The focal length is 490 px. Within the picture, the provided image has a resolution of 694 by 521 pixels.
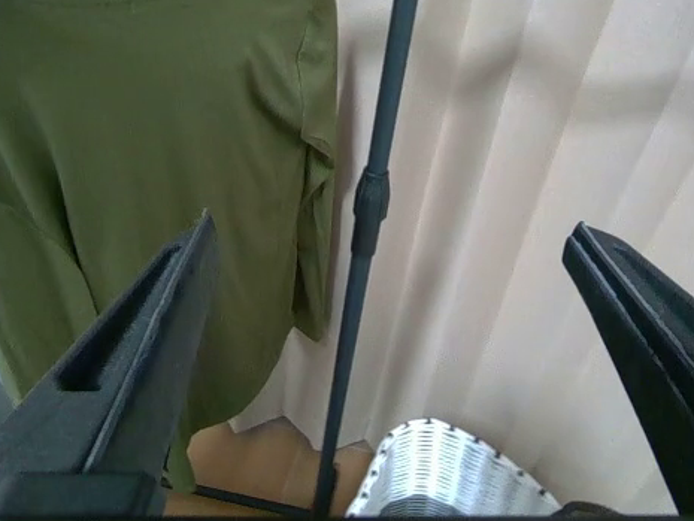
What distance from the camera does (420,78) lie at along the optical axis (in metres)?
0.58

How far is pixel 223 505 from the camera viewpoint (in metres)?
0.93

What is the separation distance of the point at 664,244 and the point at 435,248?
30.9 centimetres

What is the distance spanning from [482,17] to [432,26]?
55 millimetres

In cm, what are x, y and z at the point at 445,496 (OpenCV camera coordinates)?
(14.1, 34.0, 69.9)

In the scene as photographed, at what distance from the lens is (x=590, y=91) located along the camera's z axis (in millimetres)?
559

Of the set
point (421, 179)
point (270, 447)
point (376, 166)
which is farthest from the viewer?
point (270, 447)

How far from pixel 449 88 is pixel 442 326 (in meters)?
0.40

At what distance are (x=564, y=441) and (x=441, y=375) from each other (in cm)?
27.0

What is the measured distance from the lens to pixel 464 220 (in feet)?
2.27

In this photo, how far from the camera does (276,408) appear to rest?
3.446 feet

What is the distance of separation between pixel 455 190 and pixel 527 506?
42.5 centimetres

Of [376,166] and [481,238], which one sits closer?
[376,166]

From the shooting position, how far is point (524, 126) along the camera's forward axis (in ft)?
1.95

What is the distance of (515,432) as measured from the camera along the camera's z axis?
3.074 feet

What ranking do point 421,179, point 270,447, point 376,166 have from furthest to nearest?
point 270,447, point 421,179, point 376,166

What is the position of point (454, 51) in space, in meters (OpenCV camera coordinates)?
(0.122, -0.238, 0.551)

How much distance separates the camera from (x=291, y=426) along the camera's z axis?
3.453ft

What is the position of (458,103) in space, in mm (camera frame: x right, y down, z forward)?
(135, -191, 589)

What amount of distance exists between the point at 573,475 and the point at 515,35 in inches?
33.16

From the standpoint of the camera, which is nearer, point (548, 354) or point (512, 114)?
point (512, 114)

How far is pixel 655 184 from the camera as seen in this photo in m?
0.60
